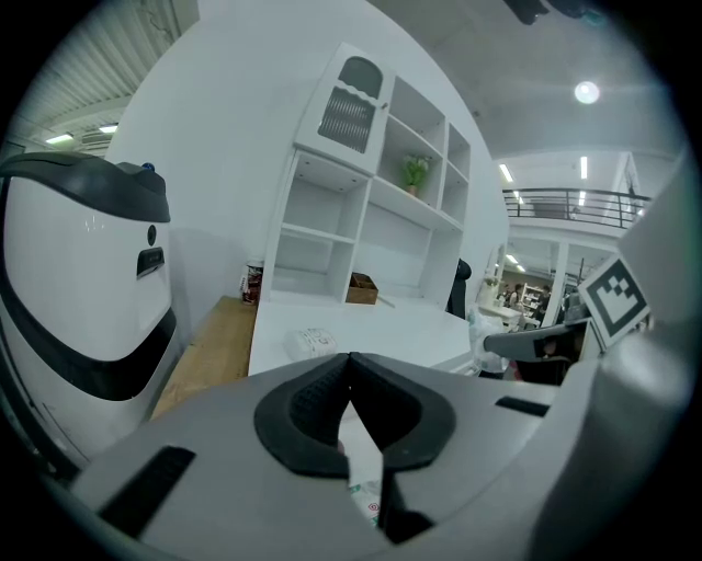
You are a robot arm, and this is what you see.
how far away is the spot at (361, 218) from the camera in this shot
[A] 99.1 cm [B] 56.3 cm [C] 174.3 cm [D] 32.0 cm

B

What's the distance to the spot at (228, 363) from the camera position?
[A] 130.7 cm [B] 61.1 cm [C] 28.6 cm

C

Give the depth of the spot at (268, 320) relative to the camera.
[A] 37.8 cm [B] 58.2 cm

A

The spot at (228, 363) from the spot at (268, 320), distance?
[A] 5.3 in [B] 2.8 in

A

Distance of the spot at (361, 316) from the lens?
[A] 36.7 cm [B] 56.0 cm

B

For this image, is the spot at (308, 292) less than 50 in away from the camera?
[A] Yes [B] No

A

